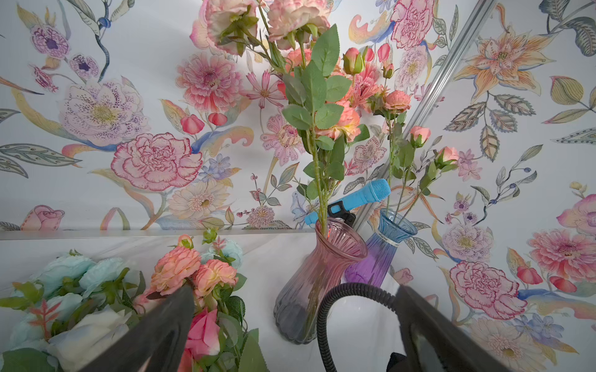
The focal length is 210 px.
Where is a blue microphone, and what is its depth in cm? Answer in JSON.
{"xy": [375, 191], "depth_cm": 47.5}
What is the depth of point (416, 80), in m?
0.70
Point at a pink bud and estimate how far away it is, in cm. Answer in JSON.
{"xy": [193, 124], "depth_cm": 43.7}
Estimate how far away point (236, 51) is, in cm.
29.0
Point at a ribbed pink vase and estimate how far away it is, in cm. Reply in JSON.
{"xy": [340, 251], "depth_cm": 31.9}
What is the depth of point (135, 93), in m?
0.37
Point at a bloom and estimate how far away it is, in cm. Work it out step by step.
Pixel: (156, 161)
Endpoints: (155, 135), (157, 191)
Size in pixels = √((157 − 155)² + (191 − 135)²) = 56 px
True size ≈ 11.9 cm
Distance = focal length × true size ÷ size in pixels = 210 × 11.9 ÷ 56 = 44.6 cm
